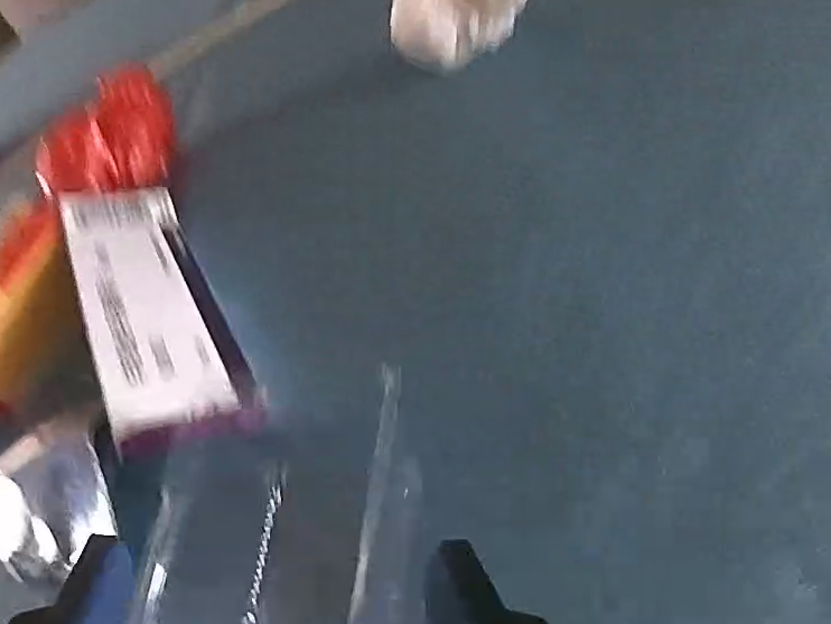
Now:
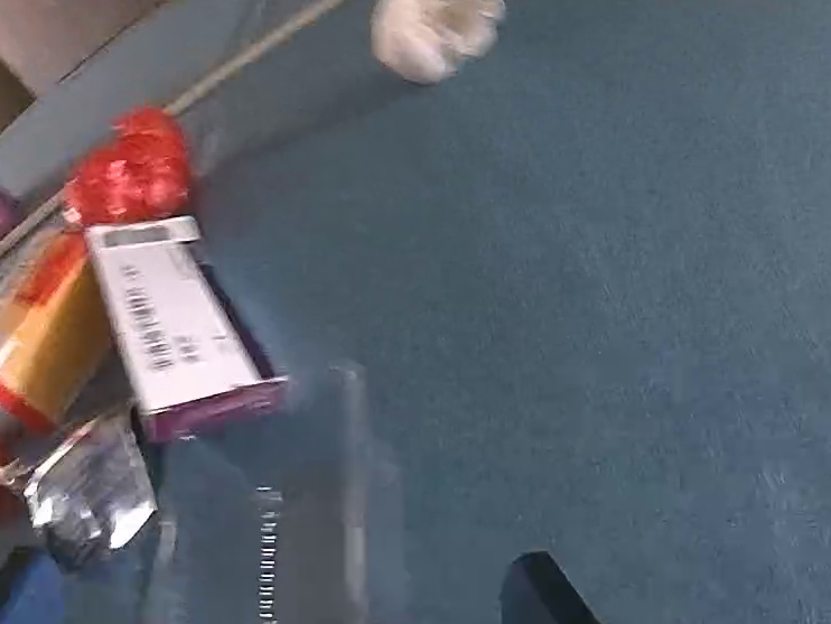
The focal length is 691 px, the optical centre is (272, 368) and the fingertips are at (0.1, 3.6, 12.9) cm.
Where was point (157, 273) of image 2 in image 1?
[129, 258]
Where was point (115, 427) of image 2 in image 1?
[78, 429]
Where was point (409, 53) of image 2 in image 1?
[426, 35]
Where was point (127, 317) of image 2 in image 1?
[95, 302]
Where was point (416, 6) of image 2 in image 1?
out of view
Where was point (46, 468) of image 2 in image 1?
out of view
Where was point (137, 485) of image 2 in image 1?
[94, 492]
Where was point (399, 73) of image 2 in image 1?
[414, 56]
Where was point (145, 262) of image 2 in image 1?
[116, 244]
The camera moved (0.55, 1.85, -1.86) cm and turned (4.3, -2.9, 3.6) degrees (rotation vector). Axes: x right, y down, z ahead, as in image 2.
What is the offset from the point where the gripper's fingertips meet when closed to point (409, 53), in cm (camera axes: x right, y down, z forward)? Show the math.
In image 1: (426, 35)
Lens distortion: too large to triangulate
Depth ≈ 27.2 cm
Right of the camera ≈ 5.9 cm
Down from the camera ≈ -13.7 cm
Offset = (right, down, depth) − fingertips = (5.9, -13.7, 27.2) − (0.1, 3.6, 12.9) = (5.8, -17.3, 14.3) cm
Between the fingers? no
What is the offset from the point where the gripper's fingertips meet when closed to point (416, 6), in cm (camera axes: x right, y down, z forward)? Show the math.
In image 1: out of view, so can't triangulate
Depth ≈ 26.3 cm
Right of the camera ≈ 6.2 cm
Down from the camera ≈ -15.6 cm
Offset = (right, down, depth) − fingertips = (6.2, -15.6, 26.3) − (0.1, 3.6, 12.9) = (6.1, -19.2, 13.4) cm
Between the fingers? no
